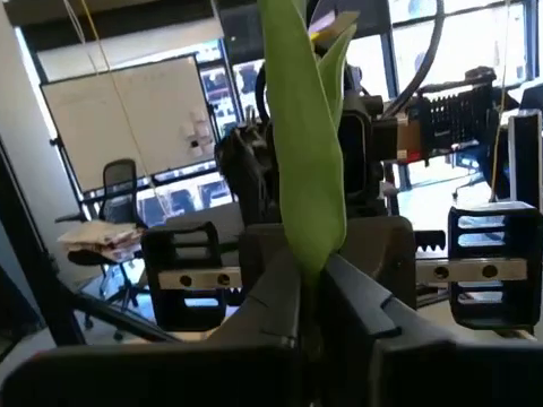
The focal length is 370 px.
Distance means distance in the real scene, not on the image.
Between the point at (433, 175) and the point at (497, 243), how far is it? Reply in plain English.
The direct distance between the point at (497, 243) and the point at (433, 175) works out to 13.5 ft.
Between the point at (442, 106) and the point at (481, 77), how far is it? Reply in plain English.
The direct distance between the point at (481, 77) and the point at (442, 106) works out to 1.1 ft.
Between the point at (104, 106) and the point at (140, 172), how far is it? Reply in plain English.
The direct distance between the point at (140, 172) and the point at (104, 106) works out to 2.0 ft.
